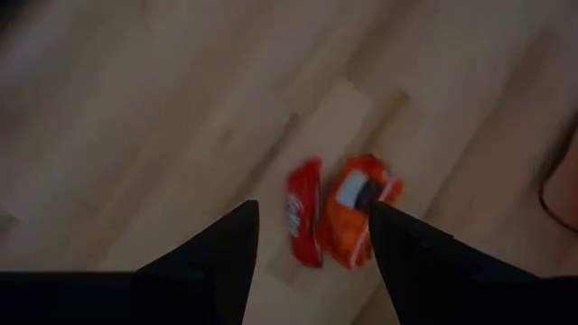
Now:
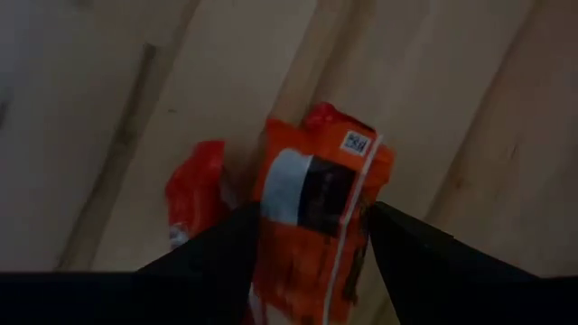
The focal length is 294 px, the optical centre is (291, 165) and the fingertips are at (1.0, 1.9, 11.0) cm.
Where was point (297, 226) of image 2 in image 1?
[352, 205]
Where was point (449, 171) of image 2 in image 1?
[430, 205]
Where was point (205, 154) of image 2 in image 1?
[311, 166]
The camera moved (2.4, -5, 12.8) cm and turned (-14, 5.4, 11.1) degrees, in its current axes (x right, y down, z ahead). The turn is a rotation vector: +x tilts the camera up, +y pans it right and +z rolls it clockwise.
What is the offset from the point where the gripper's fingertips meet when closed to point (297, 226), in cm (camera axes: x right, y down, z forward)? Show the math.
Match in image 1: (352, 205)
Lens distortion: small
With the camera's turn undone = (352, 205) rotated by (14, -5.4, -11.1) degrees = (323, 123)
Parallax in y = 123 − 226 = -103 px
Pixels from centre = 123 − 165 = -42 px
Depth = (focal length × move down − pixels from centre × move ahead) / parallax = (294 × (-5) − (-42) × 12.8) / (-103) = (-1470 − (-537.6)) / (-103) = -932.4 / (-103) = 9.1 cm
Right of the camera = (x − centre x) × depth / focal length = (297 − 291) × 9.1 / 294 = 0.2 cm
Down from the camera = (y − centre y) × depth / focal length = (226 − 165) × 9.1 / 294 = 1.9 cm
From the fingertips = (right, down, depth) − fingertips = (0.2, 1.9, 9.1) − (1.0, 1.9, 11.0) = (-0.8, 0.0, -1.9) cm
Between the fingers? yes
